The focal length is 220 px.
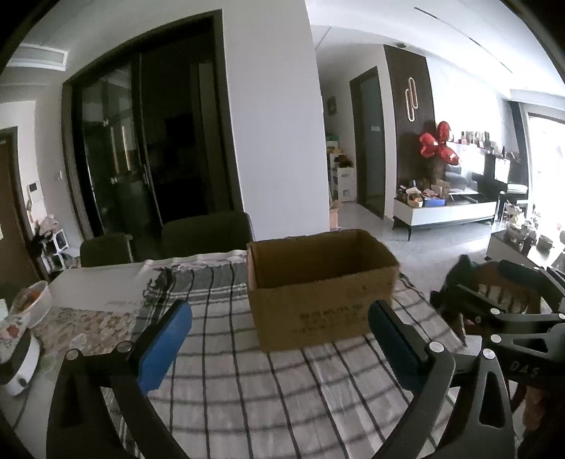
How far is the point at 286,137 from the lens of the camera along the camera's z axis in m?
1.27

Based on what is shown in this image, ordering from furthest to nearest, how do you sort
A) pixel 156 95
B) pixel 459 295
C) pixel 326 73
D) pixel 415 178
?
1. pixel 326 73
2. pixel 415 178
3. pixel 156 95
4. pixel 459 295

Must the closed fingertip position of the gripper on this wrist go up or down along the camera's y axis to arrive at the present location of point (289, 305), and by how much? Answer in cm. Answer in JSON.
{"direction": "down", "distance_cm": 5.5}

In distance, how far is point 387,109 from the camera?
197.2cm

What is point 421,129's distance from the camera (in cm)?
191.5

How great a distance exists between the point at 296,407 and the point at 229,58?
5.297 ft

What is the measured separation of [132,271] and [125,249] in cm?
14.2

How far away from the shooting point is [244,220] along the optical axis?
760mm

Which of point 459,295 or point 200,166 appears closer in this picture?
point 459,295

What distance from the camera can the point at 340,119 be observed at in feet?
11.16

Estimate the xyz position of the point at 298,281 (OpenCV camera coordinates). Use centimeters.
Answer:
(3.8, 8.5, 44.4)

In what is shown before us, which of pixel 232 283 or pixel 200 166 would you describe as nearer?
pixel 232 283

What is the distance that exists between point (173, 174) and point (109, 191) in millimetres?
632

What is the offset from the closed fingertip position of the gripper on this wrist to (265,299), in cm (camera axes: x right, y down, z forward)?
(-1.9, 4.5, 15.2)

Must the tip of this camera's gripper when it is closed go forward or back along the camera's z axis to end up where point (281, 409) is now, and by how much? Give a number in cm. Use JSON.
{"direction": "forward", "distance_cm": 11.1}

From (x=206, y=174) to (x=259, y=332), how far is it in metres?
1.42

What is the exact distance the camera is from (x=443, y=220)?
78.99 inches

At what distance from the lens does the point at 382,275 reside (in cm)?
28.6

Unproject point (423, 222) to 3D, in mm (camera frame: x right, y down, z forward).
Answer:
(1561, -193, 1985)

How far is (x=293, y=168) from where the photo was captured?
135.5 centimetres

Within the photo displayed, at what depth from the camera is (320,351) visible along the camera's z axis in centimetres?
33.3

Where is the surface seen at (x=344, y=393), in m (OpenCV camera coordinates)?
(0.096, 0.226, 0.252)

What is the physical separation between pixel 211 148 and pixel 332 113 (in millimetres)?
3331

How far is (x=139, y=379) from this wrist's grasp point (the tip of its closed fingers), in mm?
93

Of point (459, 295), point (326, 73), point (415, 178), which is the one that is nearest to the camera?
point (459, 295)

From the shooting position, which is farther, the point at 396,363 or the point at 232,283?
the point at 232,283

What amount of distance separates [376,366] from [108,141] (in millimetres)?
2024
